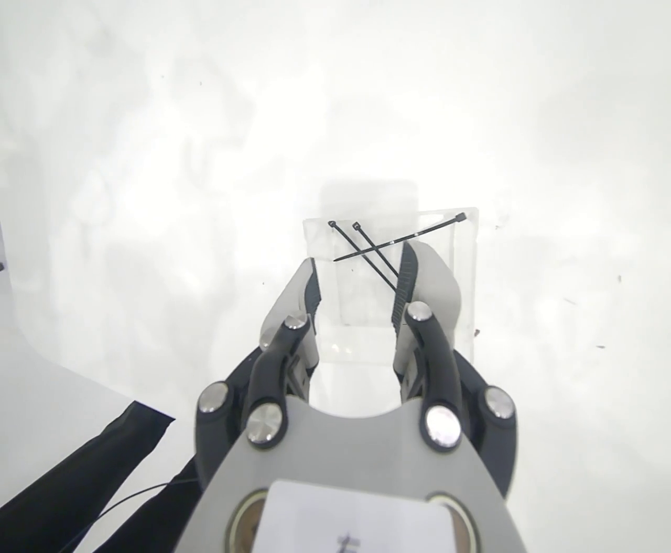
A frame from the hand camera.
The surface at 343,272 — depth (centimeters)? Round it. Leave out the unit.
18
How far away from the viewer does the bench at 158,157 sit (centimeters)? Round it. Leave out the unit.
19
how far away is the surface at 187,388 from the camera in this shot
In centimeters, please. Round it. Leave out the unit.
24
